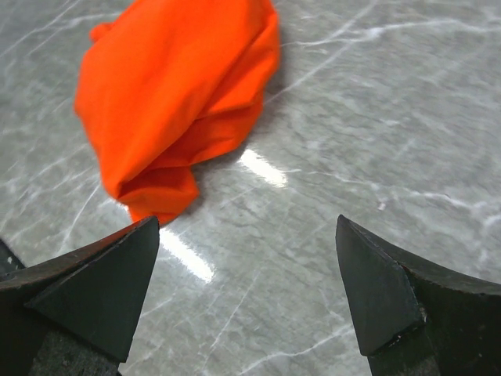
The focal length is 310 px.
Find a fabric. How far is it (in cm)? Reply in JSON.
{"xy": [174, 74], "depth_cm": 27.6}
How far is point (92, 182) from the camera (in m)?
0.349
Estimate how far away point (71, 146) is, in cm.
36.6
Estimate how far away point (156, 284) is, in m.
0.309
